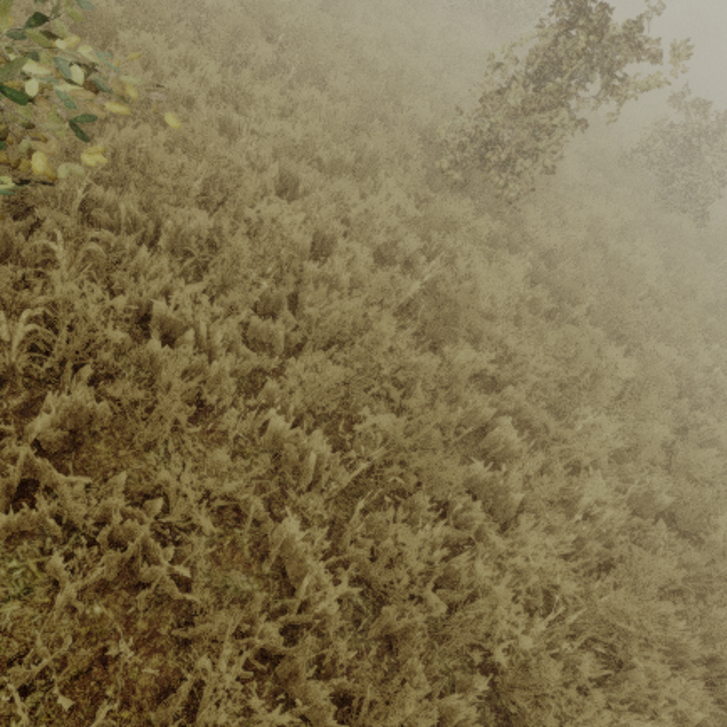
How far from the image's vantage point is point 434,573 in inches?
145

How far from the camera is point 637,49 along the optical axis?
18.6 ft

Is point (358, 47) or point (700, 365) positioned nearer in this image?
point (700, 365)

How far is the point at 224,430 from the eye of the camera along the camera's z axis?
378cm

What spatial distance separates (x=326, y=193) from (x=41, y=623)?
4298 millimetres

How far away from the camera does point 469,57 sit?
40.2ft

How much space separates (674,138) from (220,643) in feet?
40.2

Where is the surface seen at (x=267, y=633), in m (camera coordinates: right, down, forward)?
(-0.52, 1.40, 2.97)

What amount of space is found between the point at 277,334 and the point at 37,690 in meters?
2.61

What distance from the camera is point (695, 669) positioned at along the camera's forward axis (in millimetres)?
4162

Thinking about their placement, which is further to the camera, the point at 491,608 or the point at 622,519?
the point at 622,519

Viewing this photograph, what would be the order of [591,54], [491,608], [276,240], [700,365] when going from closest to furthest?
[491,608], [276,240], [591,54], [700,365]

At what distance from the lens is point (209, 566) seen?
10.6 feet

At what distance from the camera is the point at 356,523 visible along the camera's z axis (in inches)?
144

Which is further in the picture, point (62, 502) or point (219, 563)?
point (219, 563)

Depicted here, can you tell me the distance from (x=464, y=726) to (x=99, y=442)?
8.76 ft

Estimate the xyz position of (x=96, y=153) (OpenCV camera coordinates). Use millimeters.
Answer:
(-1150, -904, 2144)

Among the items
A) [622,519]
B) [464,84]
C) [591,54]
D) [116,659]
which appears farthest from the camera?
[464,84]

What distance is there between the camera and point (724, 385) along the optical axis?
6.94 m

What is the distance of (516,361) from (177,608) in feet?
11.7

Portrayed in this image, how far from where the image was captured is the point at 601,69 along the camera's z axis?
6460 millimetres

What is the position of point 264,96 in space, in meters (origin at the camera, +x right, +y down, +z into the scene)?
(-1.29, -3.47, 6.53)

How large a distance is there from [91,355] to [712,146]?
11579mm
